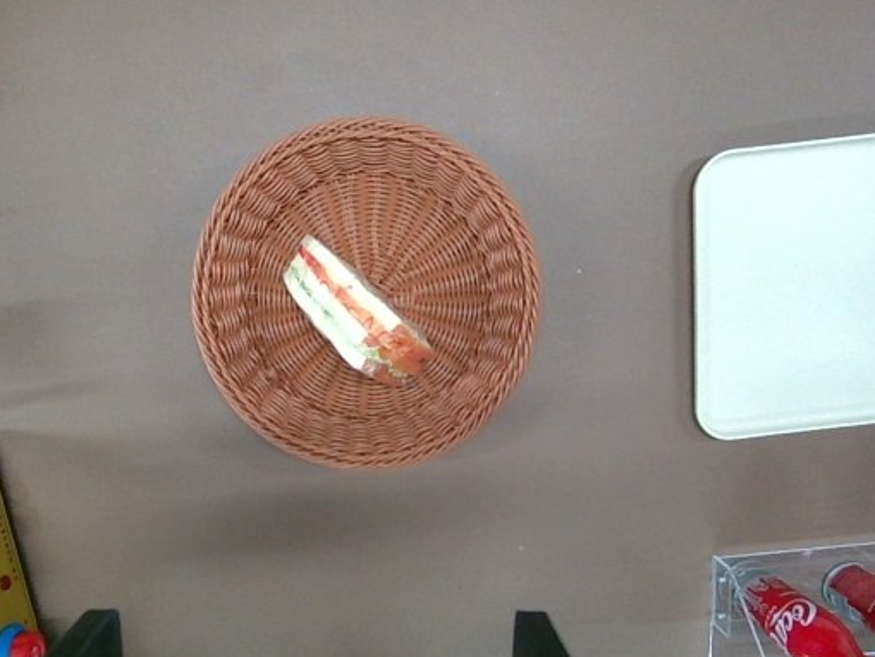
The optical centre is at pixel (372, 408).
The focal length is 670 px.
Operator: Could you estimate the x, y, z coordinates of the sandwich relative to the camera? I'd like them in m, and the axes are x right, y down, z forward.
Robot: (-0.012, -0.073, 0.506)
